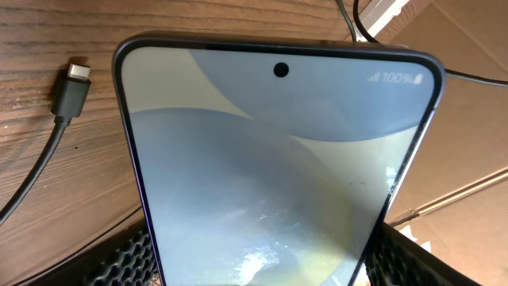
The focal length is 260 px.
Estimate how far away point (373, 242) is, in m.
0.086
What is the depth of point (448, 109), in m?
0.672
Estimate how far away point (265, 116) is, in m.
0.065
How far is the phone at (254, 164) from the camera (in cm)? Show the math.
True span ≈ 7.7 cm
Endpoints: (131, 159), (407, 171)
Apparent span = √((407 − 131)² + (171 − 159)²) = 276 px
Distance from the camera = focal length × true span / apparent span = 260 × 7.7 / 276 = 7.3 cm
